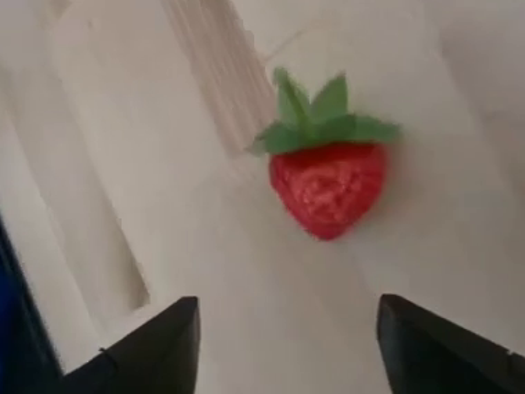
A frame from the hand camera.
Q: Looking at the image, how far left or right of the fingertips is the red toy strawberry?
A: Just about 0.9 cm to the right.
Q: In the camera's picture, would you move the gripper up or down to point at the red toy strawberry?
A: Move up in the image.
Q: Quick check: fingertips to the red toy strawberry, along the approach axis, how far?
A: 1.6 cm forward.
